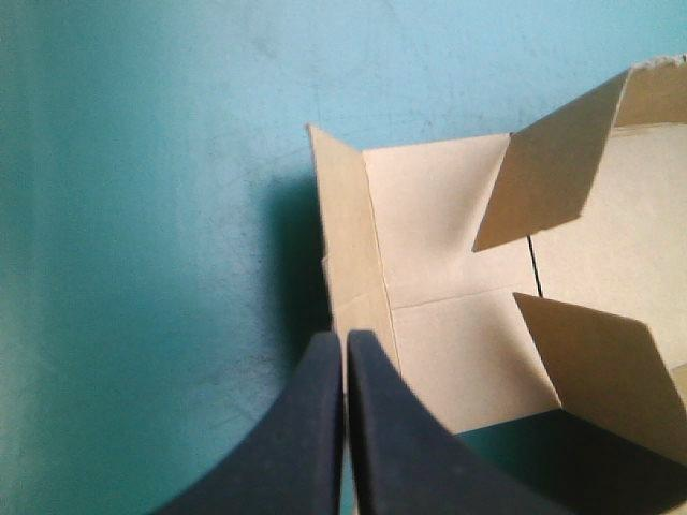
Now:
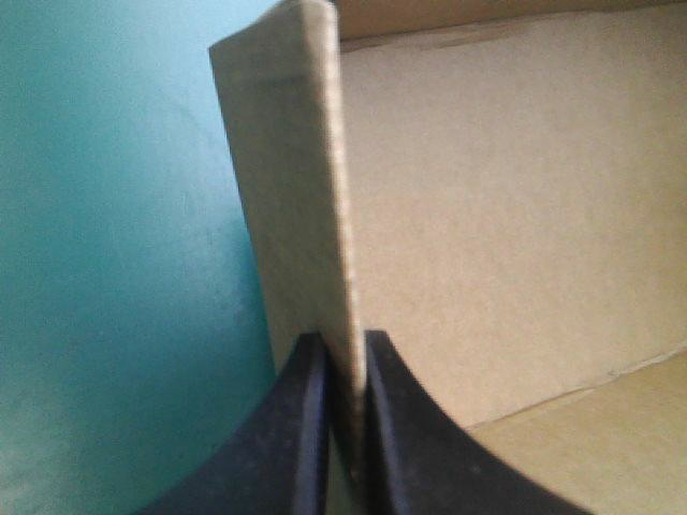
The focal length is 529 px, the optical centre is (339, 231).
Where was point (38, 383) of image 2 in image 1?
[259, 205]
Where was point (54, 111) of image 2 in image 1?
out of view
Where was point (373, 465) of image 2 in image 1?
on the gripper
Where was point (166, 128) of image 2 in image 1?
[386, 18]
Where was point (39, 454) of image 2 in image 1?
[253, 262]
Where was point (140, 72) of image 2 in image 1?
out of view
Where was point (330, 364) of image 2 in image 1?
on the gripper
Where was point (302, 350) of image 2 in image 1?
on the gripper
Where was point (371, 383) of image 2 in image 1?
on the gripper
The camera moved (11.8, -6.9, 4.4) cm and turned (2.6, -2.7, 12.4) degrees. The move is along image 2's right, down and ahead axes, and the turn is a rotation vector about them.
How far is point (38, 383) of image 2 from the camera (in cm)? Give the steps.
Match in image 1: (259, 205)
Lens distortion: small
Corrected for the turn = (259, 205) rotated by (-2.6, 2.7, -12.4) degrees = (283, 244)
Parallax in x = 283 - 38 = 245 px
Pixels from centre = 283 - 339 = -56 px
Depth = (focal length · move right - pixels from centre · move ahead) / parallax = (529 · 11.8 - (-56) · 4.4) / 245 = (6242.2 - (-246.4)) / 245 = 6488.6 / 245 = 26.5 cm
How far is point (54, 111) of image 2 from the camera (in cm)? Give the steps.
Match in image 1: out of view, so can't triangulate
Depth ≈ 29.7 cm
